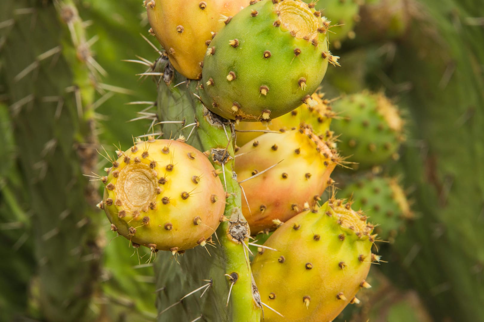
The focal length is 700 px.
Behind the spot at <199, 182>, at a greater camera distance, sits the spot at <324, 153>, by 6.1 cm.
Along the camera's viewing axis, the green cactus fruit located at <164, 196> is 29.7 cm out.
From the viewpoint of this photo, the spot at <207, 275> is 33.7 cm away.
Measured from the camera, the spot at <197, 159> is 31.4 cm away.
